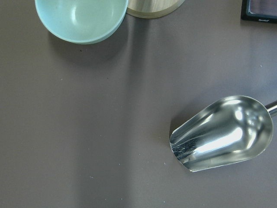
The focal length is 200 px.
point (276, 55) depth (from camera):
0.36 m
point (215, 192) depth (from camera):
0.35 m
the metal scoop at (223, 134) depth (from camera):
0.32 m
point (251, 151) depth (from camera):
0.31 m
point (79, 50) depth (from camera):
0.37 m
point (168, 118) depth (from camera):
0.36 m
